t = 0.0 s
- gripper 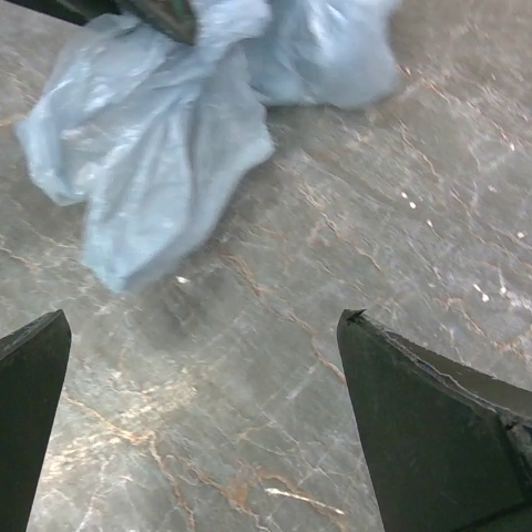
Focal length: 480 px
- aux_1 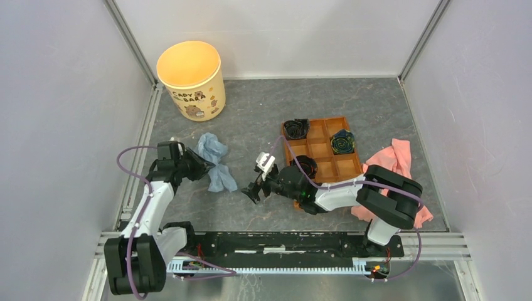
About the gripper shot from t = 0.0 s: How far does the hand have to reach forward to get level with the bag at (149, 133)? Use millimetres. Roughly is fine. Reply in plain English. About 93mm.
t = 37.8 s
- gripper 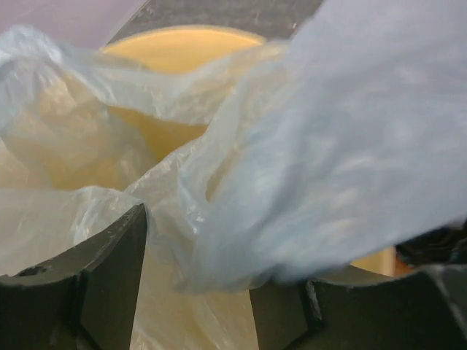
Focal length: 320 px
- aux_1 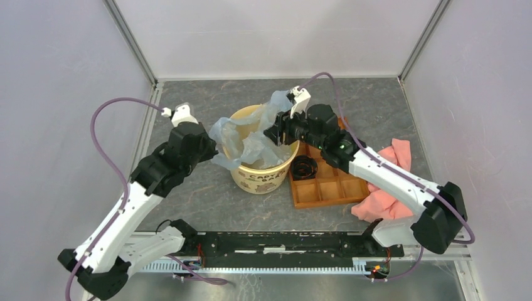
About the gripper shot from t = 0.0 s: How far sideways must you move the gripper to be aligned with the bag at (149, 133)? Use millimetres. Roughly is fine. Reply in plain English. Estimate: 23mm to the left.
